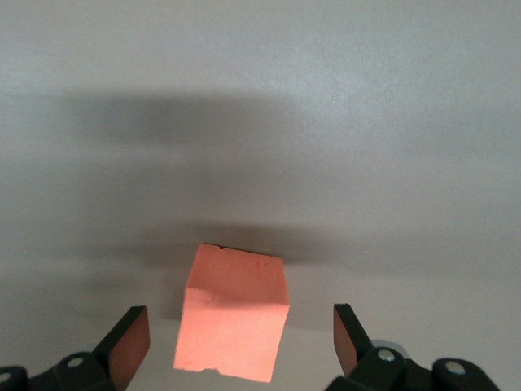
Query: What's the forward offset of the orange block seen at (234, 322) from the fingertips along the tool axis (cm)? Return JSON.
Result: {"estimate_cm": 2.3}
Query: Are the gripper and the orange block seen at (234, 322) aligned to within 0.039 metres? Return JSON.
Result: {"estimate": true}
